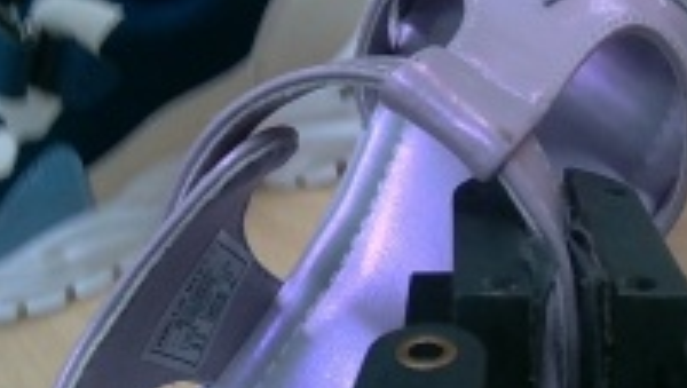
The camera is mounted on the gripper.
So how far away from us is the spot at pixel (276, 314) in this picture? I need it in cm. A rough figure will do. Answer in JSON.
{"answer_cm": 16}
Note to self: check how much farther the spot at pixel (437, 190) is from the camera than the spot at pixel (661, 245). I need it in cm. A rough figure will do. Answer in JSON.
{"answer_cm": 6}
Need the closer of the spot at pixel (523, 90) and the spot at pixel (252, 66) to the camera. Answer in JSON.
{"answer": "spot at pixel (523, 90)"}
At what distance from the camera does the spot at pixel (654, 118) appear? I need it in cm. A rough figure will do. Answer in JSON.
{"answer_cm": 14}
